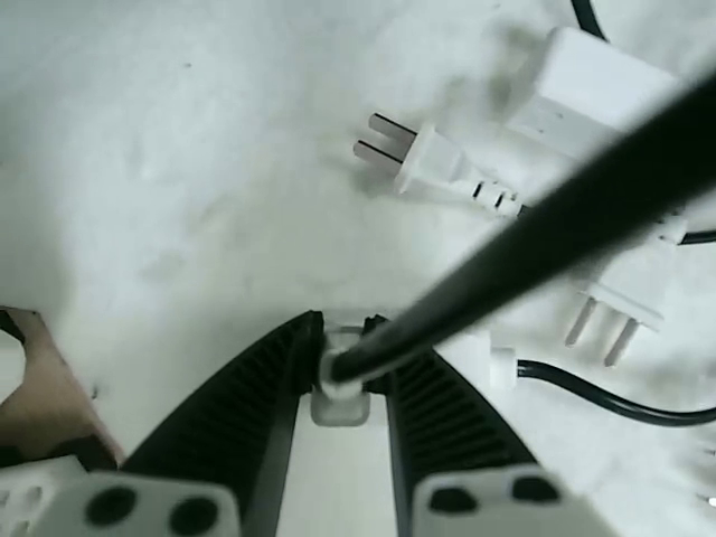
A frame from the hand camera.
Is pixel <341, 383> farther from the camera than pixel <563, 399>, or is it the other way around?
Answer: pixel <563, 399>
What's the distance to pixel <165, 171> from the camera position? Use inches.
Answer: 6.6 inches
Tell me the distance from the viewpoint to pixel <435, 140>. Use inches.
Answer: 5.8 inches
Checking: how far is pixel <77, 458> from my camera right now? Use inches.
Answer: 6.3 inches
